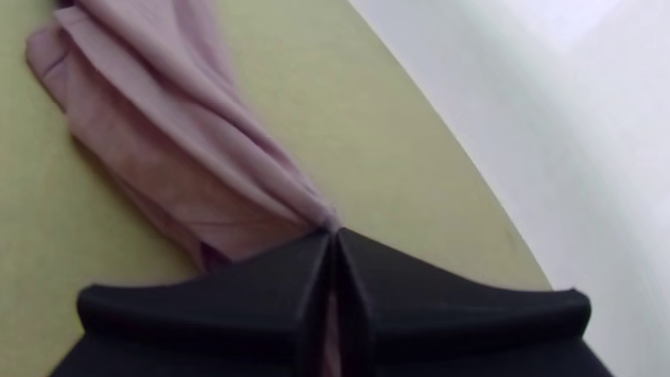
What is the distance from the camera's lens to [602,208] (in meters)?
0.456

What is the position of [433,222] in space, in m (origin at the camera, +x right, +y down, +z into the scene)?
(0.093, 0.034, 0.338)

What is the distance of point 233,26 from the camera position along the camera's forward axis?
0.306 meters

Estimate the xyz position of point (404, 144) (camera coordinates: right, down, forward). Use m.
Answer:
(0.073, -0.046, 0.382)

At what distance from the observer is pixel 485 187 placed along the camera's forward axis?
0.469 metres

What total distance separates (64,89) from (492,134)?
559 millimetres

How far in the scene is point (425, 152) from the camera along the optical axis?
406 millimetres

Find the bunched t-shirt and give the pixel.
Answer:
(154, 58)

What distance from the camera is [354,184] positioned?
11.58 inches

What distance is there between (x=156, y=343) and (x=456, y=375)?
0.122 ft

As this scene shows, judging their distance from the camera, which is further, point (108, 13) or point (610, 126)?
point (610, 126)

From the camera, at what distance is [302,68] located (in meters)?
0.338

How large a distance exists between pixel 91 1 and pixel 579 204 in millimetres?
636

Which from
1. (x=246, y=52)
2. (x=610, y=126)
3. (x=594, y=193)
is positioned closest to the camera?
(x=246, y=52)

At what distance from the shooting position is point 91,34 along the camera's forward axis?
0.542 feet

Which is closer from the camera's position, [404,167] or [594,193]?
[404,167]

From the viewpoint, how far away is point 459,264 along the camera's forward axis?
12.84 inches

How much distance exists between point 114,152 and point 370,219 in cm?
18.9
